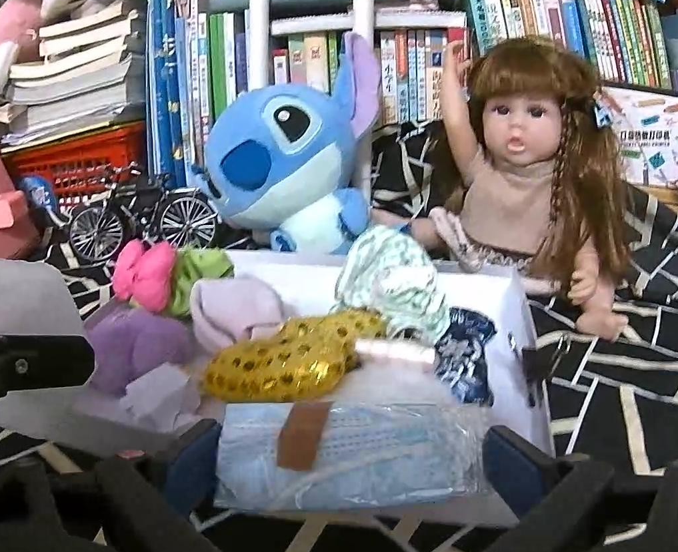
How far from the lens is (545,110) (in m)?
0.341

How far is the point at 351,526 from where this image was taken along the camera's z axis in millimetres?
205

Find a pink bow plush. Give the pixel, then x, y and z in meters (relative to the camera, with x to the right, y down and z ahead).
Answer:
[145,279], at (-0.129, 0.001, 0.316)

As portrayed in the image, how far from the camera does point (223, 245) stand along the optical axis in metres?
0.535

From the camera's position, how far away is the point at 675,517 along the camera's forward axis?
2.31 inches

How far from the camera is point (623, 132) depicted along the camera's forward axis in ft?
1.381

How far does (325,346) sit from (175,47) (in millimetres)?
406

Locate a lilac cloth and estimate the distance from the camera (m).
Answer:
(232,312), 0.307 m

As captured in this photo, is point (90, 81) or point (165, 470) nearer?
point (165, 470)

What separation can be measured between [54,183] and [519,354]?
566mm

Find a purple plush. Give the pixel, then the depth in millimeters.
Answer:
(139, 351), 296 millimeters

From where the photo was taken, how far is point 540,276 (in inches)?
15.08

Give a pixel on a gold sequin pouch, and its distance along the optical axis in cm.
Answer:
[286,366], 22.4 cm

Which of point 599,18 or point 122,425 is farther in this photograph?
point 599,18

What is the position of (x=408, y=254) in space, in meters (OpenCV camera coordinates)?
(0.045, -0.014, 0.321)

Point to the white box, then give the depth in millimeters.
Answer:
(520, 312), 333 millimeters

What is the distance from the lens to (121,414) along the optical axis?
0.263 meters

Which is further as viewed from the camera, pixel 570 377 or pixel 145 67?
pixel 145 67

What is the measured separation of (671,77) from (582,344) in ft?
1.130

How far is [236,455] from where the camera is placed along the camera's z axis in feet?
0.389

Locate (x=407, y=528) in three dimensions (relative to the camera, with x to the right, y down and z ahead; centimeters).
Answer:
(3.1, 11.4, 20.3)

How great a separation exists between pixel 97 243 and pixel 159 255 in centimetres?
24.8

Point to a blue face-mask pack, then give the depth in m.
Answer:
(352, 450), 0.121 m
